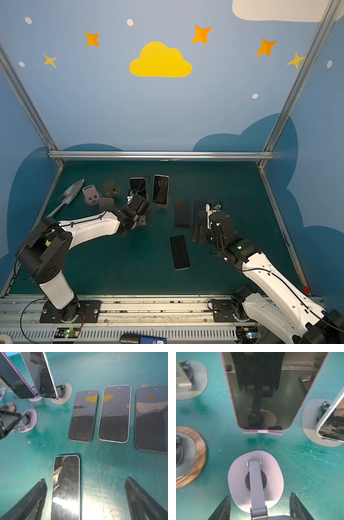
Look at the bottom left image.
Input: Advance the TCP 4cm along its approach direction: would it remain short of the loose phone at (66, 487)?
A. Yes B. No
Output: A. Yes
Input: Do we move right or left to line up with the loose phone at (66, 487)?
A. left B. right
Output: A. left
